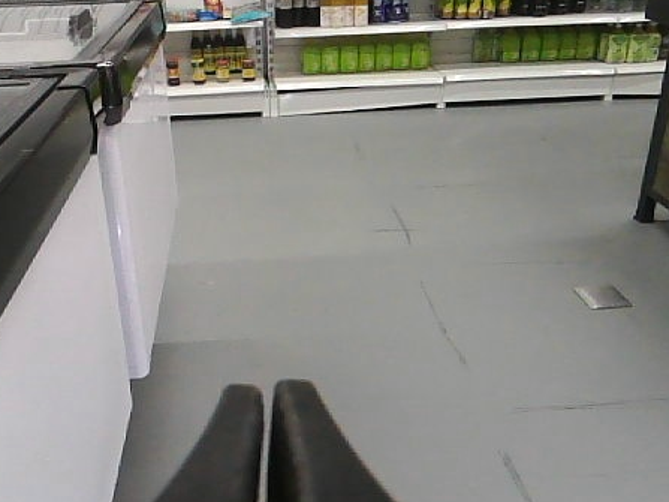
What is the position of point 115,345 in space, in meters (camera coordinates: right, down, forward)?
(-0.303, 0.131, 1.006)

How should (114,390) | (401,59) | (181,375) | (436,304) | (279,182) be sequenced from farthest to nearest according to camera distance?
(401,59)
(279,182)
(436,304)
(181,375)
(114,390)

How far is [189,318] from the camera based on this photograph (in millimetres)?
2016

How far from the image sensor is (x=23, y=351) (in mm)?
597

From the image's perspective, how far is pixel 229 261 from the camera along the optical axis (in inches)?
92.13

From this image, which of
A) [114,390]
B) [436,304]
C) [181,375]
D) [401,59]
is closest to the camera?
[114,390]

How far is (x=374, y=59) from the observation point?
407.5 centimetres

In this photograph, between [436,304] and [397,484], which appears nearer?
[397,484]

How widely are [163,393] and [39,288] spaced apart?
109.9 centimetres

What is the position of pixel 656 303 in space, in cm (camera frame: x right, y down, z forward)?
(86.6, 14.2, 210.2)

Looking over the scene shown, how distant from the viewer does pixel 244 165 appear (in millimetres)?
3220

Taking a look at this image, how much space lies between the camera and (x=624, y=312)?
81.05 inches

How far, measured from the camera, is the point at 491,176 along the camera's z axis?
3.068 m

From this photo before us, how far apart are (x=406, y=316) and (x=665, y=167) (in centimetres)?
106.6

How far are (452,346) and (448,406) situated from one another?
0.252m

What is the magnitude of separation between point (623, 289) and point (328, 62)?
2.337m

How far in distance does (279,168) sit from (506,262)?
1200 mm

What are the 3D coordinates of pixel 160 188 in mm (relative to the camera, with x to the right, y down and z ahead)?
(-365, -132, 1533)

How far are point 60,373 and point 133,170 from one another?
0.496 m

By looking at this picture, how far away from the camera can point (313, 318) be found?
202.3 centimetres

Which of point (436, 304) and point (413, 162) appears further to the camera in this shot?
point (413, 162)

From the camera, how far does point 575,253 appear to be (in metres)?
2.389

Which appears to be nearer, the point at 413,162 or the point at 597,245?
the point at 597,245
